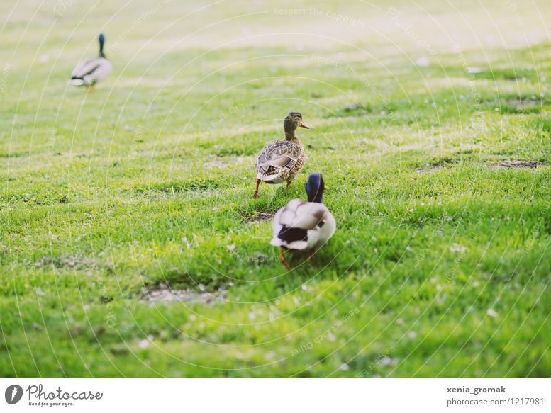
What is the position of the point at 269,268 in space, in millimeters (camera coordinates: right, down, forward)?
(-59, 645, 5426)

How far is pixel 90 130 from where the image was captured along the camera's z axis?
1187cm

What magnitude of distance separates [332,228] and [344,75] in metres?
11.1

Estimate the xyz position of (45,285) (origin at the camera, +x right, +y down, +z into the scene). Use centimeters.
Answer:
(-236, 81, 538)

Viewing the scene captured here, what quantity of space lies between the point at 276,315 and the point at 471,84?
34.6ft

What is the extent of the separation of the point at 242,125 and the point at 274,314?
728cm

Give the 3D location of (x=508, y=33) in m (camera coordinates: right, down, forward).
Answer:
(9.45, -7.01, 21.27)

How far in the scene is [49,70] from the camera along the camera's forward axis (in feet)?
65.3

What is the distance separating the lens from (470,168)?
7639mm

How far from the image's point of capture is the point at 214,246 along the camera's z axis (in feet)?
19.3

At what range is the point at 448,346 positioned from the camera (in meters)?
4.18

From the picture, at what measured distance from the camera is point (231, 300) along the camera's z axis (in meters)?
5.01

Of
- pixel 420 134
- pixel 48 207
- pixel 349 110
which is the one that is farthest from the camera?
pixel 349 110

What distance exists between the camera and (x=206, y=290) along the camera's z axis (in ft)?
17.4

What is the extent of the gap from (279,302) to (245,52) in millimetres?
17105

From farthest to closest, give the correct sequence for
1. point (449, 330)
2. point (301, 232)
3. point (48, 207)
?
point (48, 207) → point (301, 232) → point (449, 330)

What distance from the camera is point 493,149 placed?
8538 millimetres

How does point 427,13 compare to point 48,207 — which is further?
point 427,13

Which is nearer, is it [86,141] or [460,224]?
[460,224]

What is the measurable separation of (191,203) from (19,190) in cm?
295

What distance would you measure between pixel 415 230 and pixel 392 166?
2555 millimetres

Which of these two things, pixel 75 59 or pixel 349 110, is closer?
pixel 349 110

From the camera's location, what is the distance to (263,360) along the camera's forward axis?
4.26 meters
